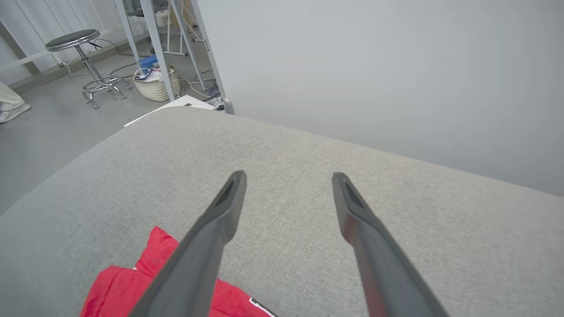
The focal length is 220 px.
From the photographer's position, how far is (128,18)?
2.158 meters

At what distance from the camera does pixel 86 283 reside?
278mm

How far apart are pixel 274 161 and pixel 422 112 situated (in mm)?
385

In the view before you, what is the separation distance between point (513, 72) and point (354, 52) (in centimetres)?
30.0

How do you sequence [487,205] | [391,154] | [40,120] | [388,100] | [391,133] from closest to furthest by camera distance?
[487,205] < [391,154] < [388,100] < [391,133] < [40,120]

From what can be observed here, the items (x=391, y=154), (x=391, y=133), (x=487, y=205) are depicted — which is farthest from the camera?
(x=391, y=133)

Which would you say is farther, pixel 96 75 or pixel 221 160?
pixel 96 75

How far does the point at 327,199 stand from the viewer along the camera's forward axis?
0.320 meters

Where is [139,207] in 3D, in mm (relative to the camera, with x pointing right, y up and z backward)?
(-232, -81, -350)

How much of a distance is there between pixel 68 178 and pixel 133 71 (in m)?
2.141

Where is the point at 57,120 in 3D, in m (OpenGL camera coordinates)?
(-1.814, 0.302, -1.670)

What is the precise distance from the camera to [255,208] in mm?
319

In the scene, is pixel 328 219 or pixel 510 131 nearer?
pixel 328 219

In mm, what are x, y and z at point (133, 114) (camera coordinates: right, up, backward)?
(-1046, 307, -1507)

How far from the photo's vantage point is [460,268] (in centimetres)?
23.7

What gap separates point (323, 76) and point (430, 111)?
0.273 m

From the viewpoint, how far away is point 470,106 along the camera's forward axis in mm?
446

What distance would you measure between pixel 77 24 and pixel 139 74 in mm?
1555

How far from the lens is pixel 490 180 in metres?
0.336

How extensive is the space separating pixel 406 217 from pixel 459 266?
75mm

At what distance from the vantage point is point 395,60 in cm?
46.6

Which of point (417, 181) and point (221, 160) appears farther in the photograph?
point (221, 160)

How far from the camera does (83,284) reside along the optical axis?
10.96 inches
